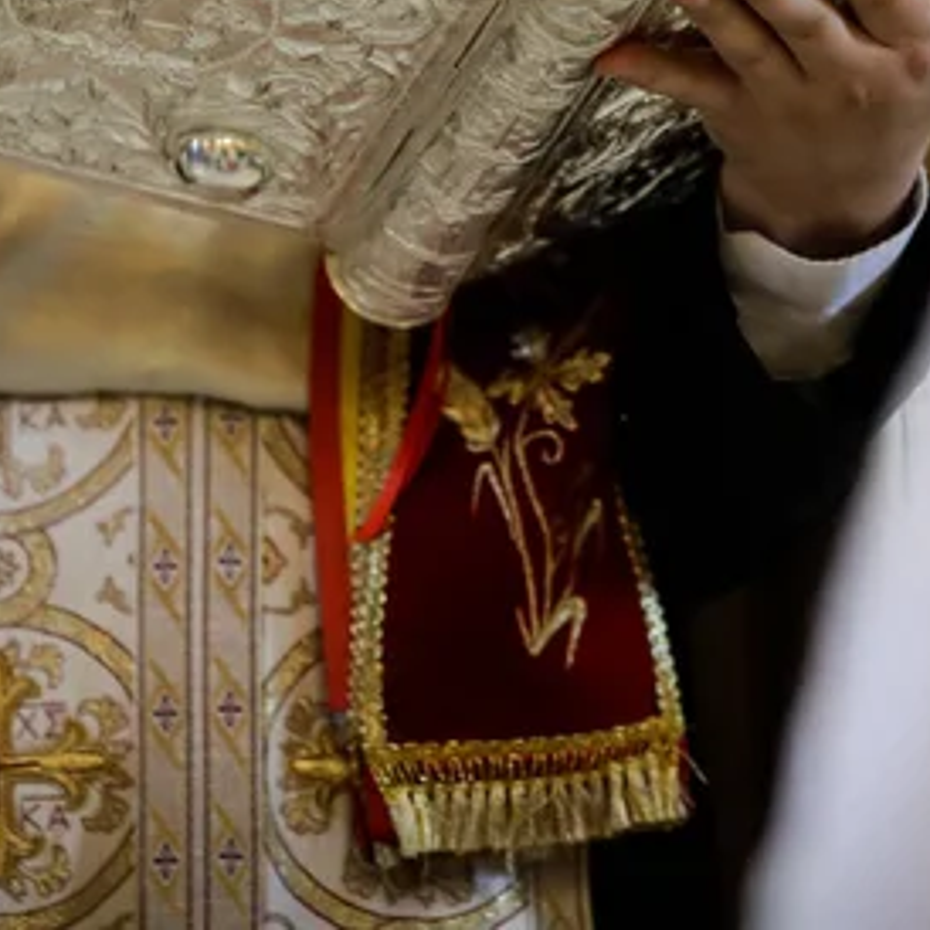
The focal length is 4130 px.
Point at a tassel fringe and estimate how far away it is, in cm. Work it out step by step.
Position in the image: (534, 806)
Opposite edges: (395, 819), (687, 792)
Size in pixels = √((687 - 395)² + (819 - 792)²) = 293 px
Physical size ≈ 10.7 cm
Depth = focal length × physical size / size in pixels = 4130 × 10.7 / 293 = 150.8 cm
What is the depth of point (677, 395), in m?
1.563
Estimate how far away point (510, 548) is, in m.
1.532
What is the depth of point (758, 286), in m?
1.517
